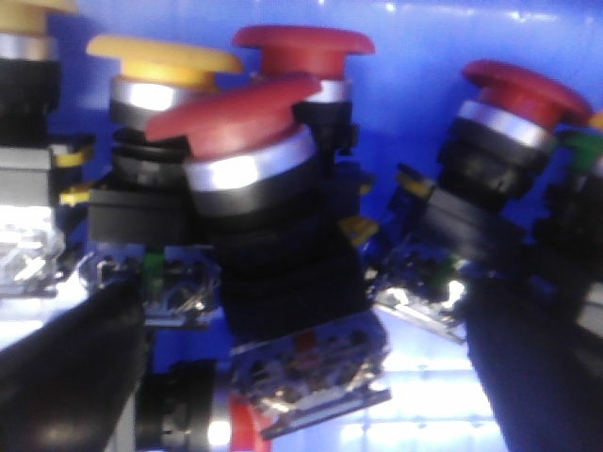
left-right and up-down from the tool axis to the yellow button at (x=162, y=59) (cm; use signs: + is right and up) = -3.3, 6.5
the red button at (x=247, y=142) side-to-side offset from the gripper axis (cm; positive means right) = -1.1
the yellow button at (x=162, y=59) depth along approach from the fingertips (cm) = 2.2
